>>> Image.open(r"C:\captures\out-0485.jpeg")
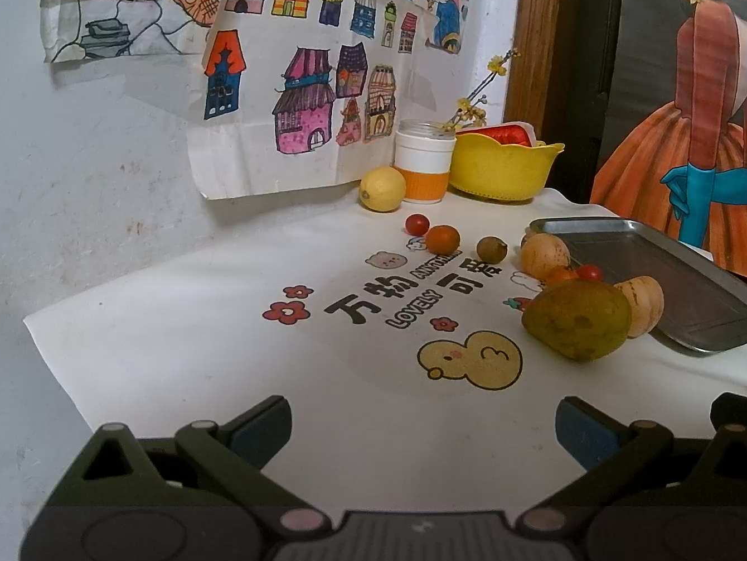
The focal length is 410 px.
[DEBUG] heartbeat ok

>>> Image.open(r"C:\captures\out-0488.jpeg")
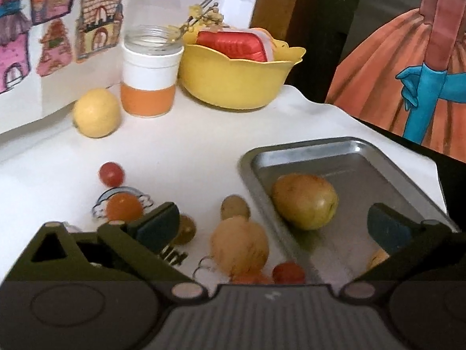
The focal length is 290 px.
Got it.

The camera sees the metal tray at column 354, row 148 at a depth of 40.6 cm.
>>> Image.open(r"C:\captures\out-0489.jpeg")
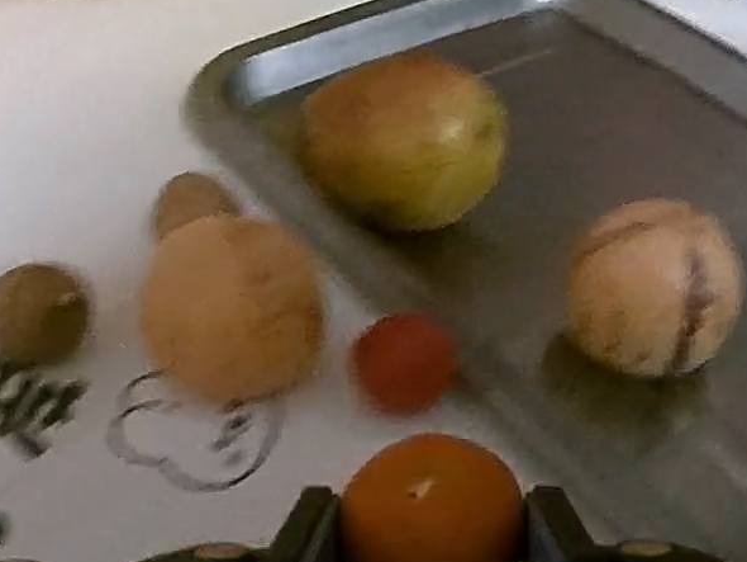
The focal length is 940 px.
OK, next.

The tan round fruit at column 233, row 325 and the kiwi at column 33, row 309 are 5.3 cm apart.
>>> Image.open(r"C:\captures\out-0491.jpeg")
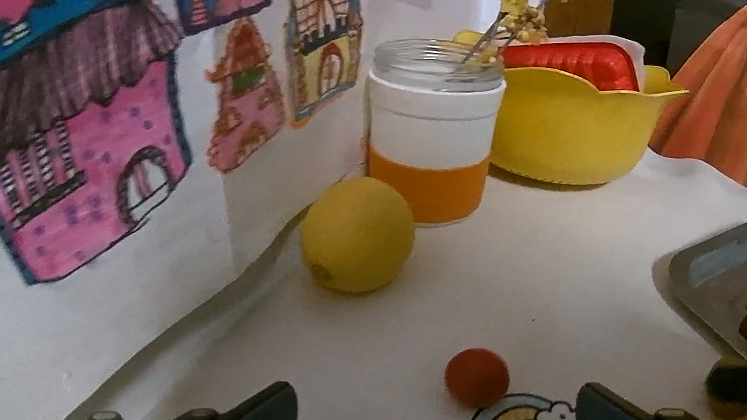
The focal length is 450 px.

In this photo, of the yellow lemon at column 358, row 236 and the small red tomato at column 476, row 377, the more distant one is the yellow lemon.
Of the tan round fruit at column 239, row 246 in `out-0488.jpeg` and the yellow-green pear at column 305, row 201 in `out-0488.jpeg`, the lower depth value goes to the tan round fruit.
